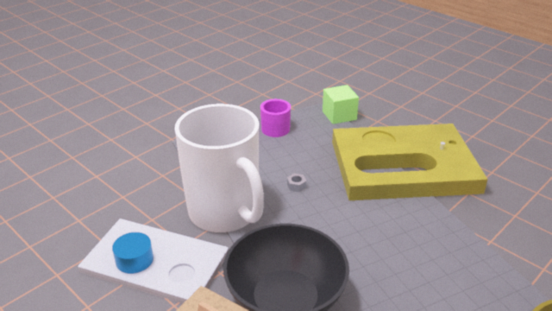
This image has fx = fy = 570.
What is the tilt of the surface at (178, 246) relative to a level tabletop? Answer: Around 0°.
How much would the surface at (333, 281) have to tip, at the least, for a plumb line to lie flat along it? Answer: Around 35°.
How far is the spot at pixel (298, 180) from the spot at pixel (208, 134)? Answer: Around 4.7 inches.
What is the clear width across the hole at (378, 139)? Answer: Around 1.6 inches.
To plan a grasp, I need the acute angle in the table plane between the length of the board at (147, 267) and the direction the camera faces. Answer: Around 70°.
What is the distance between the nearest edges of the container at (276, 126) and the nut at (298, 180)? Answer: Around 3.6 inches.
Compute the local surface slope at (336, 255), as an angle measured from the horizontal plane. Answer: Around 72°.
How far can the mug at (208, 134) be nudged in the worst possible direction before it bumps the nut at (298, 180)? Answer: Around 1.6 inches.
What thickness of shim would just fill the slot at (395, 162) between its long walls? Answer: Around 1.3 inches.
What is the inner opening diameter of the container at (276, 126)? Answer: Around 1.2 inches.
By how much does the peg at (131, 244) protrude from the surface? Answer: Around 0.8 inches.
